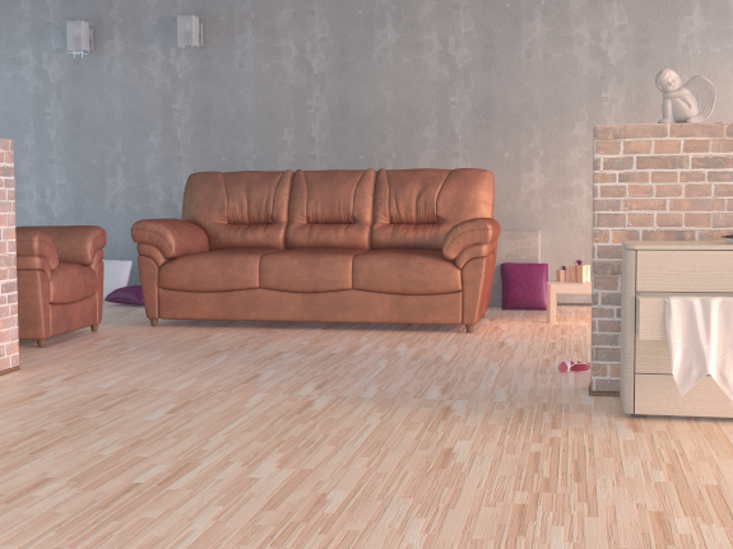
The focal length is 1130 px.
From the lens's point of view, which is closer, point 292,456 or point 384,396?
point 292,456

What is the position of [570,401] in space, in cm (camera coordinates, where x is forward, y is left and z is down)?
(436, -78, 49)

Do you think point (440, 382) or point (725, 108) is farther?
point (725, 108)

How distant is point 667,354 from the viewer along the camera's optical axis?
399 cm

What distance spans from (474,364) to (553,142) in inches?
125

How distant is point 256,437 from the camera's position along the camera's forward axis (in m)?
3.70

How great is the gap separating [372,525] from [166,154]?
623 cm

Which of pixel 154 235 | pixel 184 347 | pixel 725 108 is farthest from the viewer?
pixel 725 108

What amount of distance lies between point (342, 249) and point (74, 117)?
285 centimetres

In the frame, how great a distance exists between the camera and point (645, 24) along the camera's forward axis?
7875 millimetres

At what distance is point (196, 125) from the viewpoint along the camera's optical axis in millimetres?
8502

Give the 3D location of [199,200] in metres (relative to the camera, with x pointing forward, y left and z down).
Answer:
(7.47, 1.11, -0.49)

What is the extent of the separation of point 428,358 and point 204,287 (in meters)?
1.80

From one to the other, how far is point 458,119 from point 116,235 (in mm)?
2766

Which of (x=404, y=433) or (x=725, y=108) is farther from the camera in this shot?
(x=725, y=108)

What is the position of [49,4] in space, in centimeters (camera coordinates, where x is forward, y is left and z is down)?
(864, 246, -209)

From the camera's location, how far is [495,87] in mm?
8084

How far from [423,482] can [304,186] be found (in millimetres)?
4423

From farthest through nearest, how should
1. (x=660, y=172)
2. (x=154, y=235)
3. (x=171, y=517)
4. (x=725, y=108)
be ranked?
(x=725, y=108), (x=154, y=235), (x=660, y=172), (x=171, y=517)

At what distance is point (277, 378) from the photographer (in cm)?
489

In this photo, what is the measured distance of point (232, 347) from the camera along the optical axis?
592 cm

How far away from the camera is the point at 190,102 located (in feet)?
27.9

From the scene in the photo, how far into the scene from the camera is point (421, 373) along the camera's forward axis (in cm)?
503
